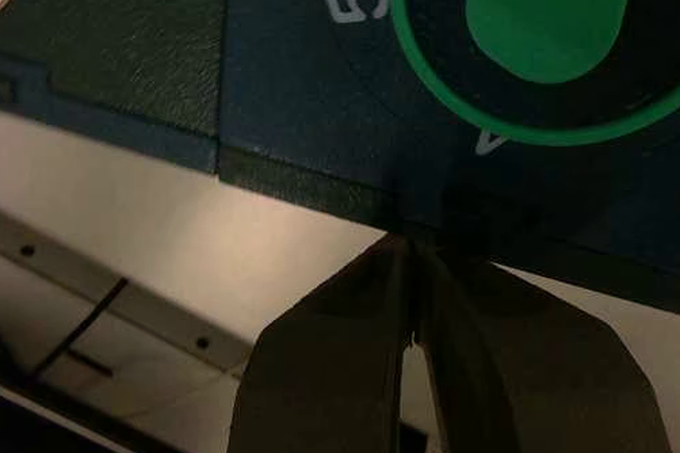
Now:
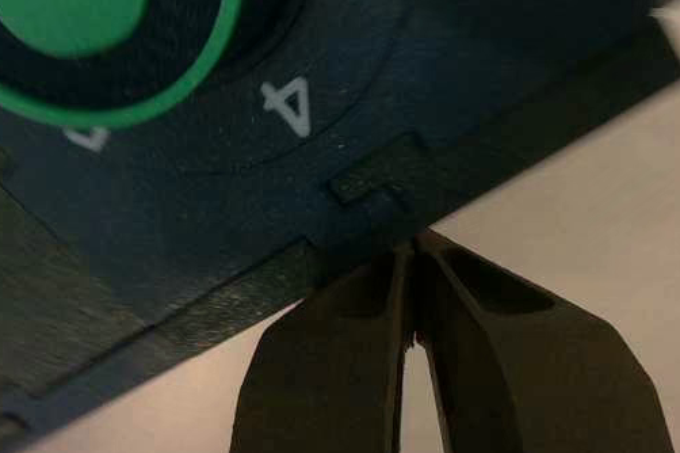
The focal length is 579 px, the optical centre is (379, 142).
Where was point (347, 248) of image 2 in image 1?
moved
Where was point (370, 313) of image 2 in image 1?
on the gripper
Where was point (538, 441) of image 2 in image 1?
on the gripper
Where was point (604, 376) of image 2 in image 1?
on the gripper
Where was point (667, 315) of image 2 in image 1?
out of view
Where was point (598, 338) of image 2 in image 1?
on the gripper
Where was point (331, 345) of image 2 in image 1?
on the gripper
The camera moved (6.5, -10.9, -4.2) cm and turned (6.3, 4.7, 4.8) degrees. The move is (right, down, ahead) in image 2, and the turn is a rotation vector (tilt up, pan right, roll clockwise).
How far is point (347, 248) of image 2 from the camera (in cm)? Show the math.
In image 1: it moved, so can't triangulate
Depth ≈ 10.4 cm
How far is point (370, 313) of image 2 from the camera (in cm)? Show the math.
In image 1: it moves with the camera, so can't triangulate
Depth ≈ 8.9 cm
